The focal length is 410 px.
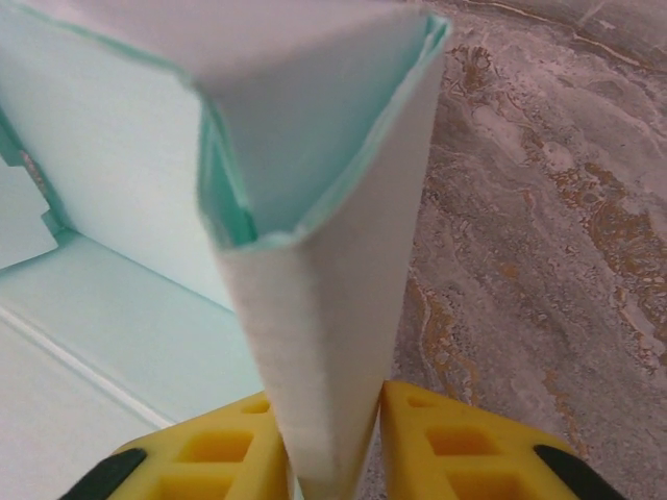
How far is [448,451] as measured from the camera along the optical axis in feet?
0.236

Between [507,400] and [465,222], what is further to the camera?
[465,222]

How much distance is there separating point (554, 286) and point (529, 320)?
0.063 ft

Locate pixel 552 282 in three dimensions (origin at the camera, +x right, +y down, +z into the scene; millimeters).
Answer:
(97, 14, 180)

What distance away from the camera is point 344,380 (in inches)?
2.53

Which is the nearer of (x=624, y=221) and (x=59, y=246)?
(x=624, y=221)

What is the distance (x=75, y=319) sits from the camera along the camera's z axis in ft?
0.654

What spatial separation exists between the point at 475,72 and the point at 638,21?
3.48 inches

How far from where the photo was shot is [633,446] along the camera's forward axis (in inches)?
6.06

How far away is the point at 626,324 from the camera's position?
0.169 metres

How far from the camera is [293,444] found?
68mm

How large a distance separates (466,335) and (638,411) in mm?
69

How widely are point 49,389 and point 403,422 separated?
187mm

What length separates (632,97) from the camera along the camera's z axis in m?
0.203

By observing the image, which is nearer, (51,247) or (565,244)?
(565,244)

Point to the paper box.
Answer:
(314,156)

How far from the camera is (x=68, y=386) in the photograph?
18.6 centimetres

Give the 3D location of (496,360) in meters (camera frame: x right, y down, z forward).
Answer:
(0.069, 0.047, 0.173)
